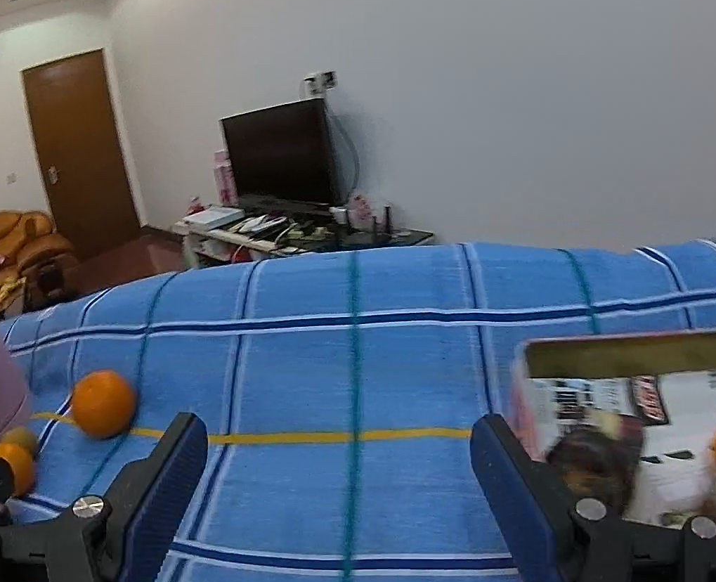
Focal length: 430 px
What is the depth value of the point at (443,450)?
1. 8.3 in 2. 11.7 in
1. 8.3 in
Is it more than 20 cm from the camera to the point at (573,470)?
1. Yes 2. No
2. No
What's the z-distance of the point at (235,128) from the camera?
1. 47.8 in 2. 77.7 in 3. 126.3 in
2. 77.7 in
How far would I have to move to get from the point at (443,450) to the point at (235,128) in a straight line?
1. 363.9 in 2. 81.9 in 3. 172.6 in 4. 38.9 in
2. 81.9 in
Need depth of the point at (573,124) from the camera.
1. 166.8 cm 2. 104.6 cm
2. 104.6 cm
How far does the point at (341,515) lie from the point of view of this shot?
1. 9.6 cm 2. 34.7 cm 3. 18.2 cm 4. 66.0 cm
3. 18.2 cm
